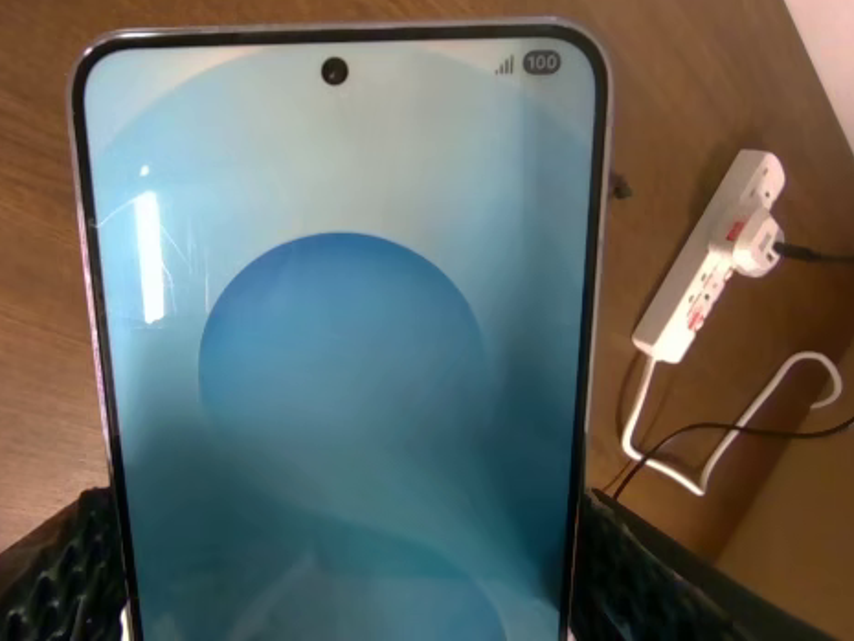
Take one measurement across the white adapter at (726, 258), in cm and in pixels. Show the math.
Physical size ~ 20.4 cm
Endpoints: (666, 360), (782, 166)
Size in pixels = sqrt((782 - 666)**2 + (360 - 166)**2) = 226 px
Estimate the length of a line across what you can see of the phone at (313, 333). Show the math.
Physical size ~ 7.0 cm
Endpoints: (93, 338), (593, 328)
Size in pixels = sqrt((593 - 93)**2 + (338 - 328)**2) = 500 px
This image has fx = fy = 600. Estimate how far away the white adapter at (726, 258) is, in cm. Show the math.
Depth = focal length * physical size / size in pixels = 600 * 20.4 / 226 = 54.2 cm
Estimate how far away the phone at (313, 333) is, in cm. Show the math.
Depth = focal length * physical size / size in pixels = 600 * 7.0 / 500 = 8.4 cm
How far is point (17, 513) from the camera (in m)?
0.33
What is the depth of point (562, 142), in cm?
7.7
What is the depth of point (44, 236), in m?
0.29
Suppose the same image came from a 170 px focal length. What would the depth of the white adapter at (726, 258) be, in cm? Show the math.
Depth = focal length * physical size / size in pixels = 170 * 20.4 / 226 = 15.3 cm
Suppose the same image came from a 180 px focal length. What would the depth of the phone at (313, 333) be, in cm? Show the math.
Depth = focal length * physical size / size in pixels = 180 * 7.0 / 500 = 2.5 cm
